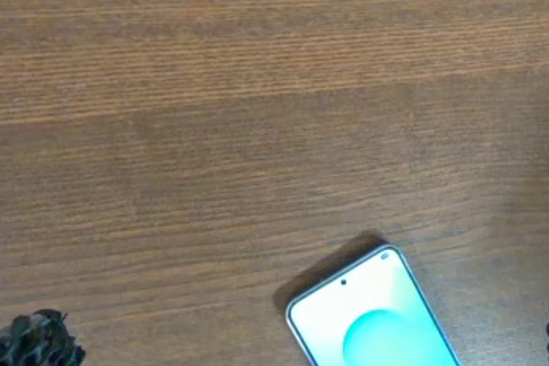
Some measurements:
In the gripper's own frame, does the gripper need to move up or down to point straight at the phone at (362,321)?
Down
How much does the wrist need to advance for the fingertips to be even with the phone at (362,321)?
134 mm
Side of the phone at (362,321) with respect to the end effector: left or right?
Right
